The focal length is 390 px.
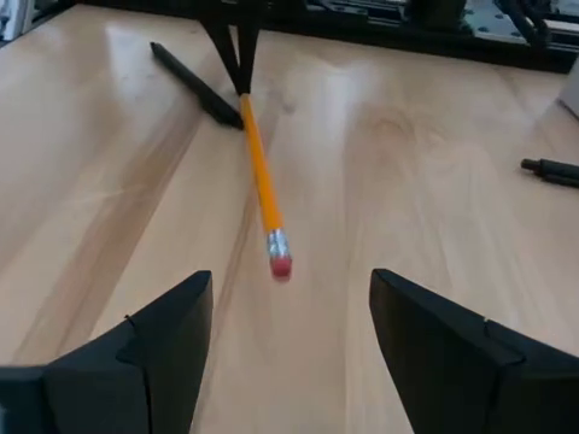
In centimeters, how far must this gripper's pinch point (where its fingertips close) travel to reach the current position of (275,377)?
4.6

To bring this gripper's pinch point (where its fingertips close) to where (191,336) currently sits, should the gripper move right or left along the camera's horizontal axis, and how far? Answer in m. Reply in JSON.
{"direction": "left", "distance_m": 0.020}

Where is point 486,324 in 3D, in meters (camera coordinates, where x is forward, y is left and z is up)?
(0.075, -0.036, -0.020)

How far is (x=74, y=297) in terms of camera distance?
14.4cm

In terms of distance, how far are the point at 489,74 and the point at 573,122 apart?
87 mm

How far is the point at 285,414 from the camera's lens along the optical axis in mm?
127

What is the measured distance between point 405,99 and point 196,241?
0.216 metres

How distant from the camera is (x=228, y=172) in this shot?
0.706 ft

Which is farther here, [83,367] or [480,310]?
[480,310]

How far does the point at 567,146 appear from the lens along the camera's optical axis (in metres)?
0.292

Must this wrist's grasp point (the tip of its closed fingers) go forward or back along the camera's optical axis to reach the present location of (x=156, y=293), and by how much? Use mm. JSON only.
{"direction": "forward", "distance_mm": 43}

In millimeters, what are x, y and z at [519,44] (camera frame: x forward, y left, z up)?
(383, -212, 161)

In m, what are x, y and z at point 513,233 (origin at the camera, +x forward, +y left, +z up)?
(0.213, -0.115, -0.009)

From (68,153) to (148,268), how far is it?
0.098 metres

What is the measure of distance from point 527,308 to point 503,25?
334mm

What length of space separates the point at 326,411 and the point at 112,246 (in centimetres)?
11.0

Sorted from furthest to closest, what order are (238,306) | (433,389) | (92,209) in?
(92,209), (238,306), (433,389)

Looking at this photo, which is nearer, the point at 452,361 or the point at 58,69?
the point at 452,361

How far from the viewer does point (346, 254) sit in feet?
0.603

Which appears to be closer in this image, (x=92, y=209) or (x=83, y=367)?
(x=83, y=367)

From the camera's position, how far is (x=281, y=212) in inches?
7.79

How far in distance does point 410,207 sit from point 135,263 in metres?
0.144

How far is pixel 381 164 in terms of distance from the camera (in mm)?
242

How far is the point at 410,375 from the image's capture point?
8.5 cm

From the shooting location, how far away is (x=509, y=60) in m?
0.392

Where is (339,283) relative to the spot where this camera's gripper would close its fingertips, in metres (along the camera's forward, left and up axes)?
(0.061, -0.021, -0.010)

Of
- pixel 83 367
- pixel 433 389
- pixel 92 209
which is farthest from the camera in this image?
pixel 92 209
